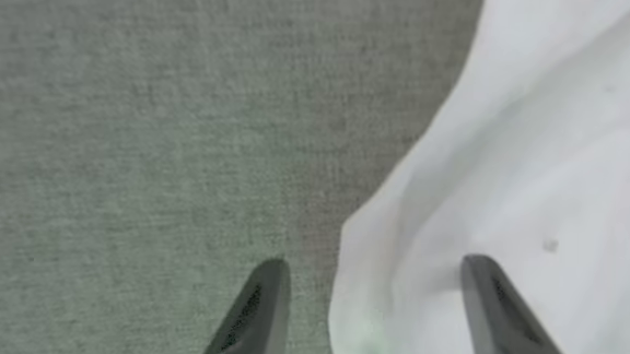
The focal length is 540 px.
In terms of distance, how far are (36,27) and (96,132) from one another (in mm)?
22

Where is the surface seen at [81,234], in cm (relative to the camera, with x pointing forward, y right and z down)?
(12.0, -4.9, 1.2)

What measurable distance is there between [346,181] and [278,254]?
0.88 inches

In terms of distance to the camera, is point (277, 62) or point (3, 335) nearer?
point (277, 62)

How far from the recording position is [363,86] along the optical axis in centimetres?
10.6

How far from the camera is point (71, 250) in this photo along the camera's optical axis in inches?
4.80

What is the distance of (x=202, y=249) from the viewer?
120 millimetres

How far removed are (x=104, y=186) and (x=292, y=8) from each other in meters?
0.053

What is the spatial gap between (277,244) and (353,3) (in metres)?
0.052

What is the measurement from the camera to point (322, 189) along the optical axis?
0.113m

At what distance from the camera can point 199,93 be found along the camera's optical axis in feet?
0.356

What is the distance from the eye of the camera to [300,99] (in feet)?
0.354

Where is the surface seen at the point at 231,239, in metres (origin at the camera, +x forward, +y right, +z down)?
(0.119, -0.018, 0.014)

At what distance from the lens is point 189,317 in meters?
0.126

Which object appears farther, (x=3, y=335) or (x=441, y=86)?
(x=3, y=335)

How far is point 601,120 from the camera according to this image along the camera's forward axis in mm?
99

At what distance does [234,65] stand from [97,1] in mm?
27

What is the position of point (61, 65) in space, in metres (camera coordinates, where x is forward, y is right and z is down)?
(0.108, -0.048, -0.021)

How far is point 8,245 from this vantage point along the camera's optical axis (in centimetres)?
12.2
